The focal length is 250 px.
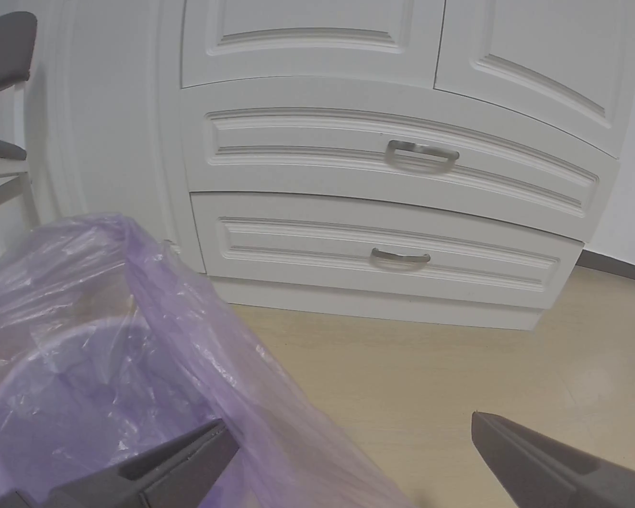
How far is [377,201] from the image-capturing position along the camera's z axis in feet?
1.313

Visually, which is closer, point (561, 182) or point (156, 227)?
point (561, 182)

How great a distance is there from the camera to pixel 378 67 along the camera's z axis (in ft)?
1.028

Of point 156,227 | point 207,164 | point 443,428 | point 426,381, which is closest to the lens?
point 443,428

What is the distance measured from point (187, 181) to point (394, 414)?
0.537 metres

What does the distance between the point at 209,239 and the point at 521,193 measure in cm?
58.0

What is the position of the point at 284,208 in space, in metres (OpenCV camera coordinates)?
(-0.058, -0.078, 0.436)

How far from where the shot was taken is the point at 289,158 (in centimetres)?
39.3

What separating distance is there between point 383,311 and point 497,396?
287 mm

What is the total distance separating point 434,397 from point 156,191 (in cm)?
64.3

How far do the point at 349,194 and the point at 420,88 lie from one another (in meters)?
0.192

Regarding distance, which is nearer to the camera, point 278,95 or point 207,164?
point 278,95

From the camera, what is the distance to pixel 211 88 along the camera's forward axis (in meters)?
0.357

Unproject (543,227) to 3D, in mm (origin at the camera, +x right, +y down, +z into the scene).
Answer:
(405, -65, 345)

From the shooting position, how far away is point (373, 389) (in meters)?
0.367

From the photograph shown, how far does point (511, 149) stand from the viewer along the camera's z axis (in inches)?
12.32

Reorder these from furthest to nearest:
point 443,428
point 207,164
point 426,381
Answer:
1. point 207,164
2. point 426,381
3. point 443,428

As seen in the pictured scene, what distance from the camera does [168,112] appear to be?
38.5 centimetres

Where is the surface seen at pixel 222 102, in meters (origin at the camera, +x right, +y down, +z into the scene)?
(-0.155, -0.243, 0.366)

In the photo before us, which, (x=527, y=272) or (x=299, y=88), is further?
(x=527, y=272)

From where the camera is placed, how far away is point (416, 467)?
0.794 feet

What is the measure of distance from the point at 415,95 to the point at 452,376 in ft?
1.550

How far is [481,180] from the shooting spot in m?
0.346
